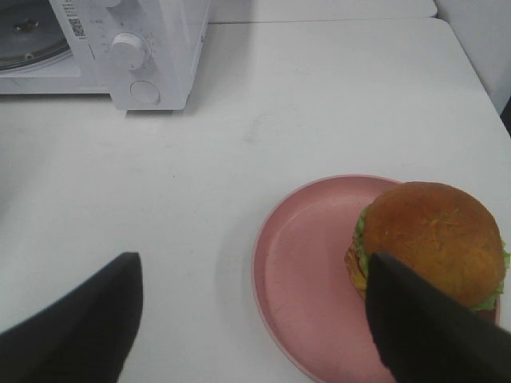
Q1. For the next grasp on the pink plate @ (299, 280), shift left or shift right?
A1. right

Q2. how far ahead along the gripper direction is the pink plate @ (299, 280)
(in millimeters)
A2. 208

